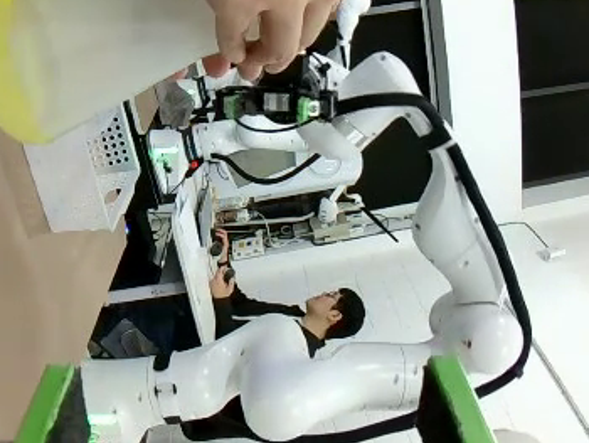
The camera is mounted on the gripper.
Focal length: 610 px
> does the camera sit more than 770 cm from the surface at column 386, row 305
No.
